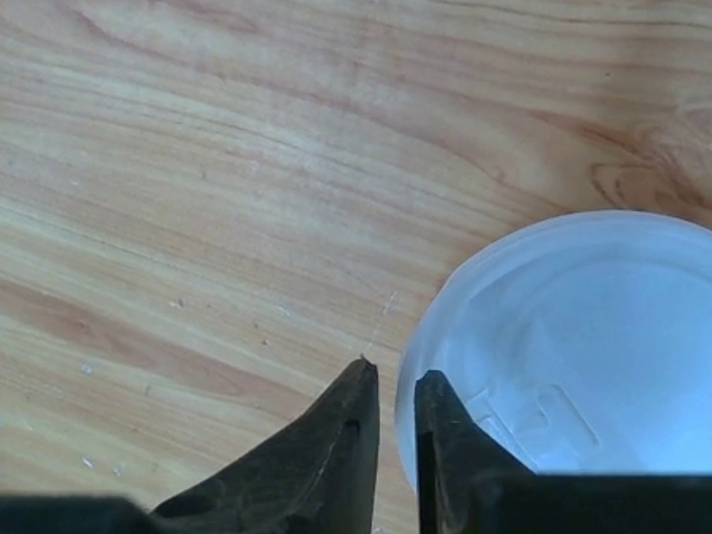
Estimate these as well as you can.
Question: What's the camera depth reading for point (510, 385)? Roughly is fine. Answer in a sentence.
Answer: The depth is 15 centimeters.

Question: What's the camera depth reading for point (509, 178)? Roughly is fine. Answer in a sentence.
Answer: The depth is 15 centimeters.

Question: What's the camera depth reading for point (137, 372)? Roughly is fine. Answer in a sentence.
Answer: The depth is 21 centimeters.

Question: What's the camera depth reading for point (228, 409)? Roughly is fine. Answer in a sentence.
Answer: The depth is 20 centimeters.

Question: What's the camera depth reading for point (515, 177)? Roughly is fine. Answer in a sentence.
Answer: The depth is 15 centimeters.

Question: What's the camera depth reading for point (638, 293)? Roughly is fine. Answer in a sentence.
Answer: The depth is 14 centimeters.

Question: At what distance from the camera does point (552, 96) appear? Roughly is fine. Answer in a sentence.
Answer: It's 14 centimeters away.

